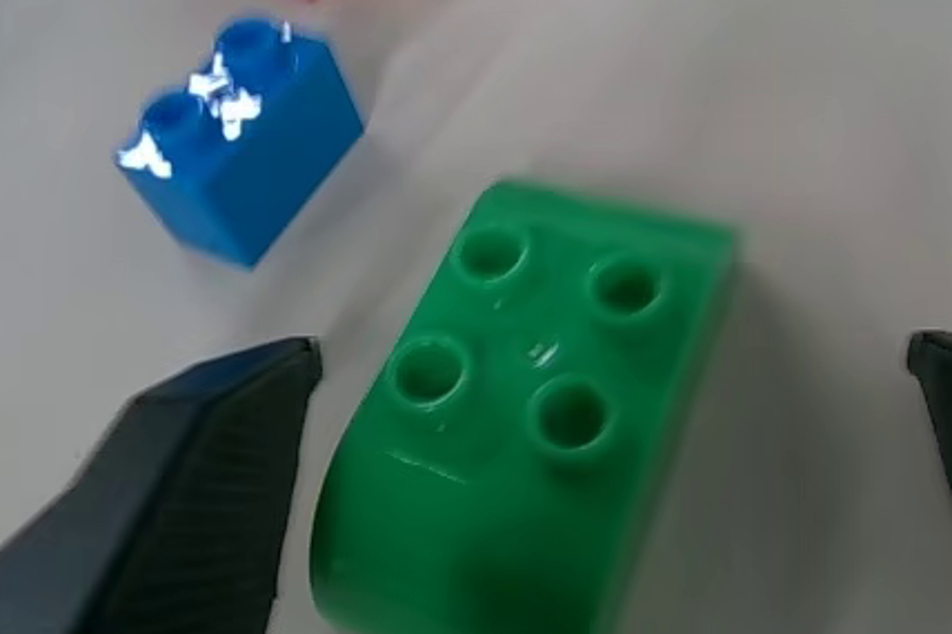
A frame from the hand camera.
the small blue brick at pixel x=225, y=154 measured width ... 2.4 centimeters
measured depth of the green block at pixel x=503, y=454 ... 9.1 centimeters
the small blue brick at pixel x=225, y=154 length ... 3.7 centimeters
